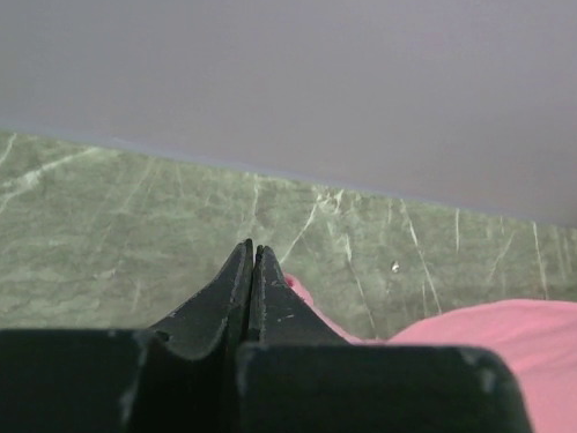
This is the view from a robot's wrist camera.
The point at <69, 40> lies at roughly 31.8 cm from the camera.
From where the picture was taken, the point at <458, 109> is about 42.5 cm away.
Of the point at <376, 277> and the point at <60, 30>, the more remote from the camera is the point at <376, 277>.
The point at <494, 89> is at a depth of 40.4 cm.
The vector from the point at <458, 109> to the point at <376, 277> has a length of 18.9 cm.
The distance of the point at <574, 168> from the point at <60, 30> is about 55.6 cm.
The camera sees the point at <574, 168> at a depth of 54.0 cm.
